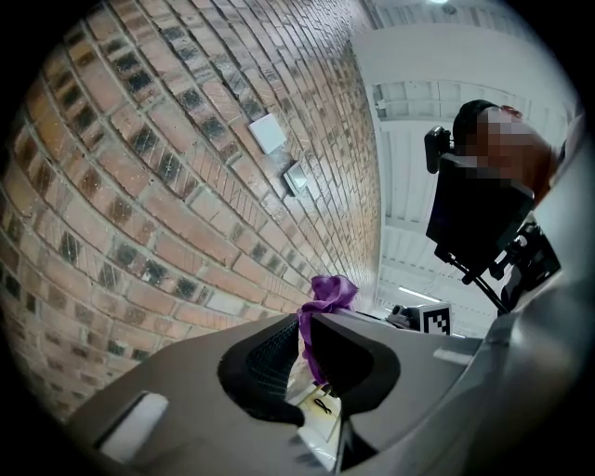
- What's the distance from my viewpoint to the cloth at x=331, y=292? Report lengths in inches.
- 8.4 inches
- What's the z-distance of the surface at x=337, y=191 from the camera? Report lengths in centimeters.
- 65.5 centimeters
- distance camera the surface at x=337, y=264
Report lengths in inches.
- 33.4 inches
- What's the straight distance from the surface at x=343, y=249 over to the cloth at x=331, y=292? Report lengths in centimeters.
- 69.3 centimeters
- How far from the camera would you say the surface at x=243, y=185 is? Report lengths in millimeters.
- 317 millimeters
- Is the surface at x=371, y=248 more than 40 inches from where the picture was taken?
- yes
